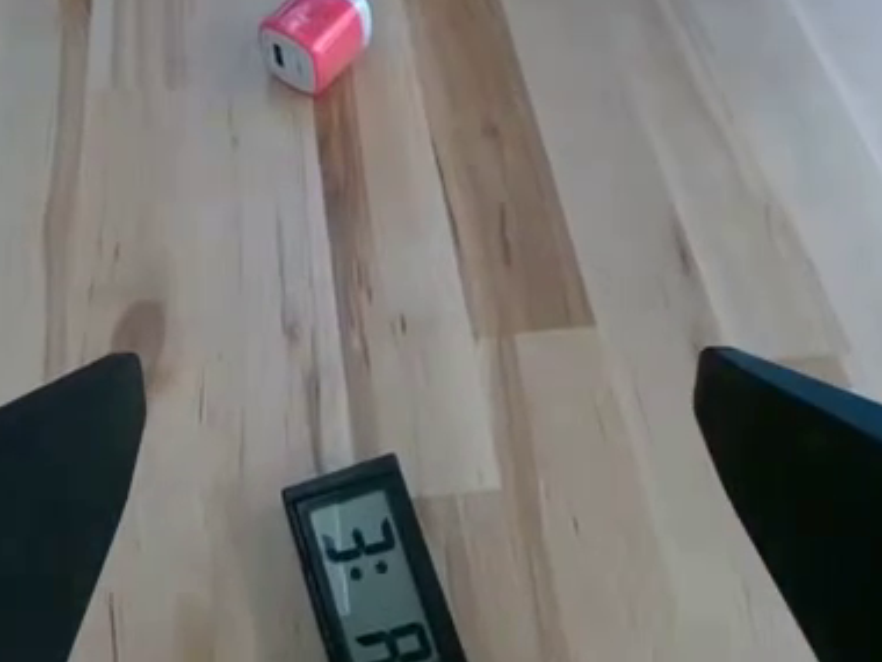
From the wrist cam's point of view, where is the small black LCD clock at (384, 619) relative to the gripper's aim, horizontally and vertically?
Left 0.6 centimetres and down 10.8 centimetres
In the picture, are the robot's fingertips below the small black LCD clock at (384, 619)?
No
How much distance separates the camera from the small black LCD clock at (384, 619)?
20.0 centimetres
